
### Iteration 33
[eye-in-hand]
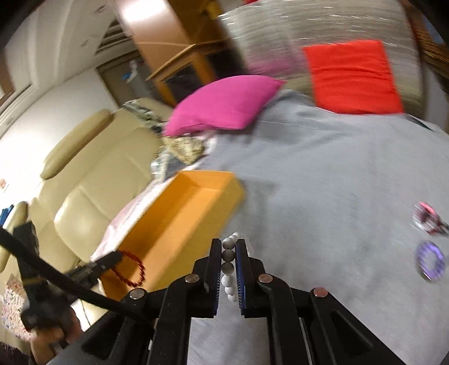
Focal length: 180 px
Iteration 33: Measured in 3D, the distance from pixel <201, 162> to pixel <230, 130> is 6 inches.

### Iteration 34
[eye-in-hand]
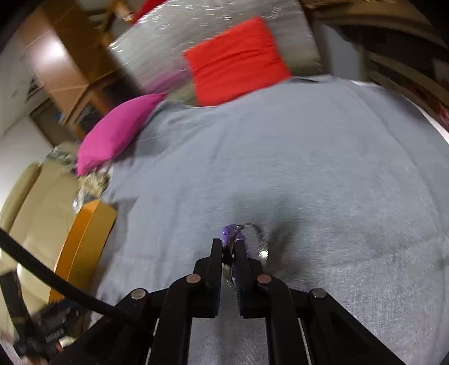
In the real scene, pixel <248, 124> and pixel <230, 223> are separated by 9 inches, point to point.
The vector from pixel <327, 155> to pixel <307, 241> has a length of 5 inches.
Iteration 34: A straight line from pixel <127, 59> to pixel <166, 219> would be 39 inches long.
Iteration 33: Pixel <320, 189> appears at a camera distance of 12 inches.
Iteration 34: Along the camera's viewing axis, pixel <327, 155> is 9 inches out.
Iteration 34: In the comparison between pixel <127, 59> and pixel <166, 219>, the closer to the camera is pixel <166, 219>.
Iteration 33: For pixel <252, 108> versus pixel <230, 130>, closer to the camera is pixel <252, 108>.
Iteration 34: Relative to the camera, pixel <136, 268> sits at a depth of 10 inches.
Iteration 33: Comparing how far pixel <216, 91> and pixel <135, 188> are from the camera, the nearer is pixel <216, 91>.
